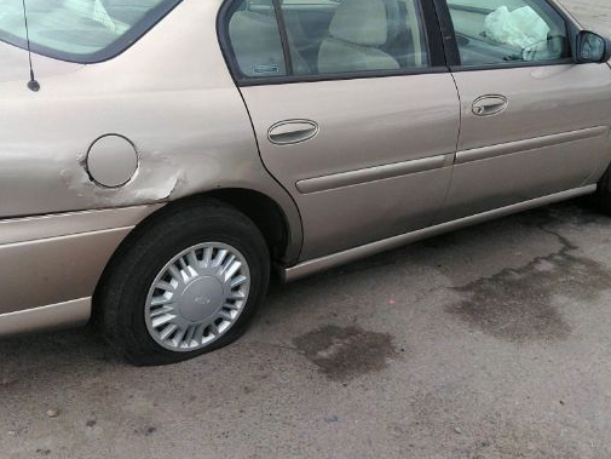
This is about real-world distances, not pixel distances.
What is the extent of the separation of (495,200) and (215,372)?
1.76 metres

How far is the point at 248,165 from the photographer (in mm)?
2870

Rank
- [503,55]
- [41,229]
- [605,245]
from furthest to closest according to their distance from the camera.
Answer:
[605,245] → [503,55] → [41,229]

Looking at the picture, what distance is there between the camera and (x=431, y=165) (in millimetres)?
3520

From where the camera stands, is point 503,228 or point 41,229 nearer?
point 41,229

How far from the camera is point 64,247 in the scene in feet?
8.27

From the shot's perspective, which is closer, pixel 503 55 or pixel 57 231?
pixel 57 231

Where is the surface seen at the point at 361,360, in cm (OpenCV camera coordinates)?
(23, 54, 325)

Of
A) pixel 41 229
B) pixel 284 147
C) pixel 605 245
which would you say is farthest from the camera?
pixel 605 245

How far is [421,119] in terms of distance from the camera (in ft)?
11.1

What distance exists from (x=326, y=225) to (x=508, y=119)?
1.12 m

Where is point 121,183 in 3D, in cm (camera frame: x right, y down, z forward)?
(-61, -15, 258)

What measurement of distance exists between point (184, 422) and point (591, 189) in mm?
2986

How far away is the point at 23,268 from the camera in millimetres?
2461

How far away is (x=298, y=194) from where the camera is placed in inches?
121

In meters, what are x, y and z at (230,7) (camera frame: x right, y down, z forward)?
(-0.28, -0.83, 2.91)

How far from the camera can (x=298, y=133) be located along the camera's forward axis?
300 cm

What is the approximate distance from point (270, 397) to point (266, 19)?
4.76ft

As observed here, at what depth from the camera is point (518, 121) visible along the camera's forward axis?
3820 mm

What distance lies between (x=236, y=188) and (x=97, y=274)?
1.98 ft

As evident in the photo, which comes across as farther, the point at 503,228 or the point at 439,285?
the point at 503,228

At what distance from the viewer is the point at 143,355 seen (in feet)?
9.71

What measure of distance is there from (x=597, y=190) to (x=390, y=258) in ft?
4.81
